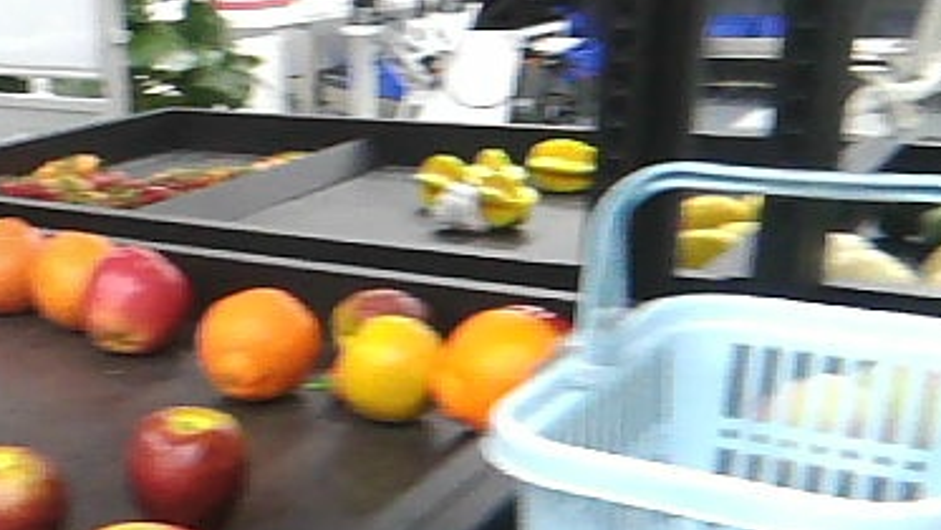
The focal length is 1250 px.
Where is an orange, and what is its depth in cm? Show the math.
Location: (258, 339)
Edges: (195, 344), (321, 344)
Size in the image = 321 - 195 = 126 px
True size ~ 10.3 cm
Depth = focal length * true size / size in the image = 1250 * 10.3 / 126 = 102.2 cm
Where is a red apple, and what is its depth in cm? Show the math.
Location: (187, 453)
Edges: (127, 446), (243, 481)
Size in the image = sqrt((243 - 127)**2 + (481 - 446)**2) = 121 px
True size ~ 7.4 cm
Depth = focal length * true size / size in the image = 1250 * 7.4 / 121 = 76.4 cm
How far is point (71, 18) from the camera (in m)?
2.125
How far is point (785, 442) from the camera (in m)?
0.723
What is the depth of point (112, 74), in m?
2.135
